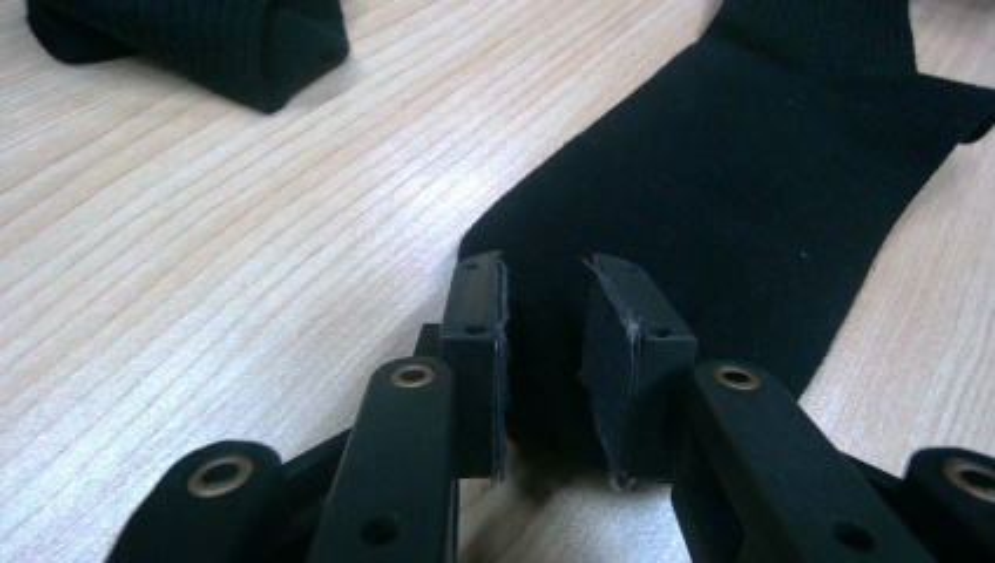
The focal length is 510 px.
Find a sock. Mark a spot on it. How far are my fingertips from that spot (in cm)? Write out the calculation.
Where the fingertips would meet: pixel (543, 311), depth ≈ 11.2 cm
Sock: pixel (740, 181), depth ≈ 13.0 cm
Ahead = object depth - fingertip depth = 13.0 - 11.2 = 1.8 cm
Right of the fingertips ≈ 5.2 cm
Down from the fingertips ≈ -3.2 cm
Straight-line distance = sqrt(ahead^2 + right^2 + down^2) = sqrt(1.8^2 + 5.2^2 + (-3.2)^2) = 6.4 cm
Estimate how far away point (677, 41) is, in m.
0.178
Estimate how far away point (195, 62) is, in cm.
13.2
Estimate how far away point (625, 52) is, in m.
0.171
